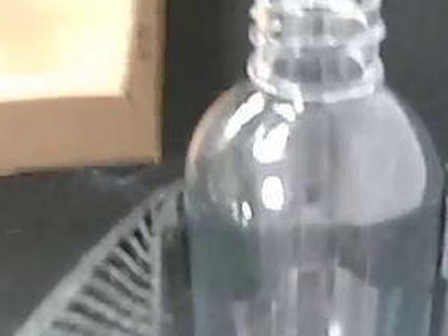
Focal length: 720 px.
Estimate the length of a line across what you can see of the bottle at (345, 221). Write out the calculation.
True span ~ 3.9 cm
Edge pixels: (187, 221), (440, 221)
Span in pixels = 440 - 187 = 253 px
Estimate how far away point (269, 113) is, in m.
0.105
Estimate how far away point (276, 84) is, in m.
0.106
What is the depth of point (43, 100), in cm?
21.8
